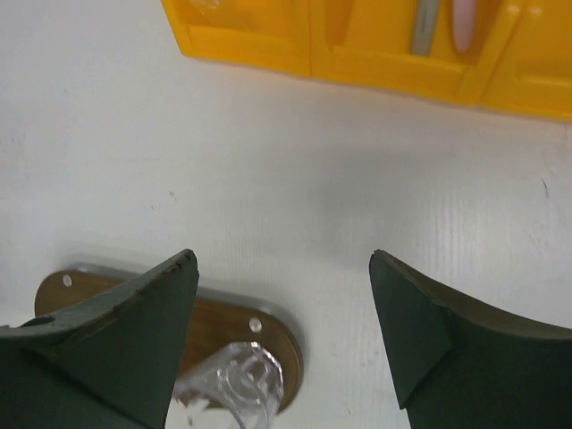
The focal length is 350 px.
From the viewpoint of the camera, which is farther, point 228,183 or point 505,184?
point 228,183

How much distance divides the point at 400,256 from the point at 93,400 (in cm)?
25.3

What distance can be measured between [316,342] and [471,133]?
8.52 inches

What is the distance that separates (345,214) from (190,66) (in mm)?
202

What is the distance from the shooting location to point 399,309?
113 mm

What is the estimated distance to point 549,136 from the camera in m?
0.248

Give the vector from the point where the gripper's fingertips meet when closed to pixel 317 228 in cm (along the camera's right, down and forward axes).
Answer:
(2.8, -0.8, 15.5)

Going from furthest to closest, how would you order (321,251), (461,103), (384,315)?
(321,251) → (461,103) → (384,315)

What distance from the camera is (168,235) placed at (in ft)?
1.153

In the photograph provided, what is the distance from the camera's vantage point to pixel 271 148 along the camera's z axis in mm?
312

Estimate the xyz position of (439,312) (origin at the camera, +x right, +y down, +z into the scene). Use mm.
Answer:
(37, 23, 84)

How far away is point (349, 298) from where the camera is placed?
0.301 meters

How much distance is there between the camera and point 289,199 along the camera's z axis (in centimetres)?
31.1

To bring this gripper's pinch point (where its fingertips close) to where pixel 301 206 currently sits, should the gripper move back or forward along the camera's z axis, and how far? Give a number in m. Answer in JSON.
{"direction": "forward", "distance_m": 0.158}

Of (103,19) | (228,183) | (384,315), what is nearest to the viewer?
(384,315)

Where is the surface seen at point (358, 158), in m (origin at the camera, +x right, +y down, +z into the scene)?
(0.059, -0.049, 0.290)

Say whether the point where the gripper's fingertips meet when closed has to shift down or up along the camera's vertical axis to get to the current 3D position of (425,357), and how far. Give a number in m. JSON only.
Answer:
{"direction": "down", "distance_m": 0.020}

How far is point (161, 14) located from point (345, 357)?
365 mm

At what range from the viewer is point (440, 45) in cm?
25.5

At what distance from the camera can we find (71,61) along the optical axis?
0.372m

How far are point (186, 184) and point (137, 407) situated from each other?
0.887 ft

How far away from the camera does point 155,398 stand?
4.02 inches

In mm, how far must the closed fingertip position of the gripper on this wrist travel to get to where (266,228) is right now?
171

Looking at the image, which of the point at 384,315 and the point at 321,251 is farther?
the point at 321,251

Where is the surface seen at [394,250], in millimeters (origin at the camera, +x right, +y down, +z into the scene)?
(89, 28, 287)

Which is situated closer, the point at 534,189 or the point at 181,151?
the point at 534,189

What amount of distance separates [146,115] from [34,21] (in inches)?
7.23
